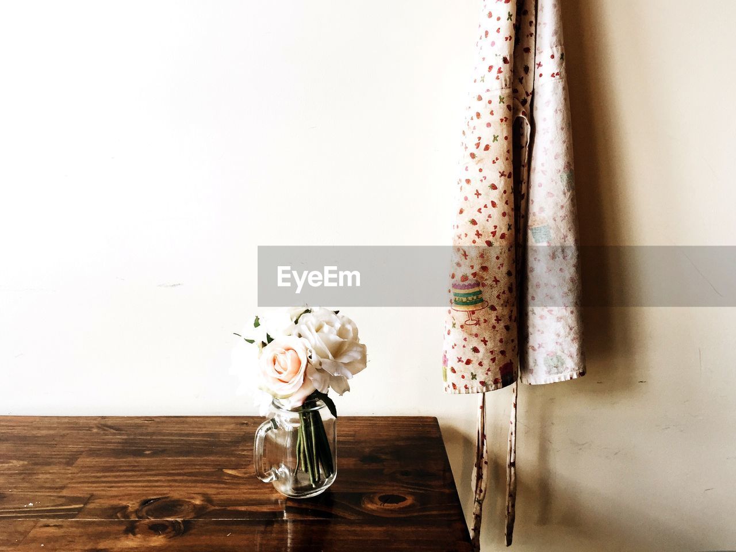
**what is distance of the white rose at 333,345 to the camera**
91.4cm

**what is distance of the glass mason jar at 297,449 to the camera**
96.3cm

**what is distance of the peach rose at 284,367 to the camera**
89.3cm

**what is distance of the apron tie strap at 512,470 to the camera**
118.2cm

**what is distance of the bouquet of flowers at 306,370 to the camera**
89.7cm

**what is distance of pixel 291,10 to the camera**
113.9cm

